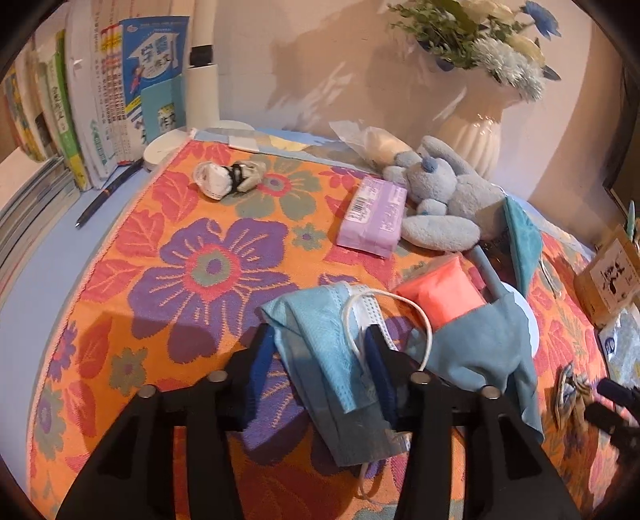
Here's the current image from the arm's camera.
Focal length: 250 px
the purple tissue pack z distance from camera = 0.173 meters
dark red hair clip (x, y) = not in the image
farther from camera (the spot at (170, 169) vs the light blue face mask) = the spot at (170, 169)
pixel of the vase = (476, 128)
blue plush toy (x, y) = (448, 200)
